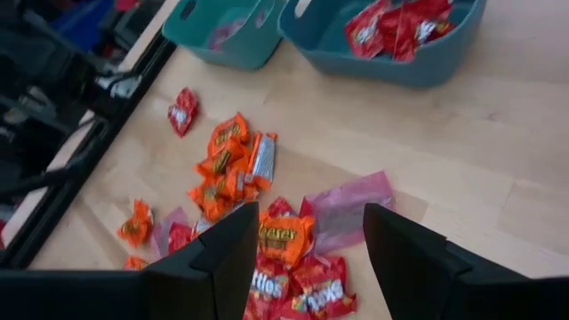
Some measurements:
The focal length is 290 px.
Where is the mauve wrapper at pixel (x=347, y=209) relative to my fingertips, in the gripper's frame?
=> Right: 0.049 meters, down: 0.088 meters, forward: 0.155 meters
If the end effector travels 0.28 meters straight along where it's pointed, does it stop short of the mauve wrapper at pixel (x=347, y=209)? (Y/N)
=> N
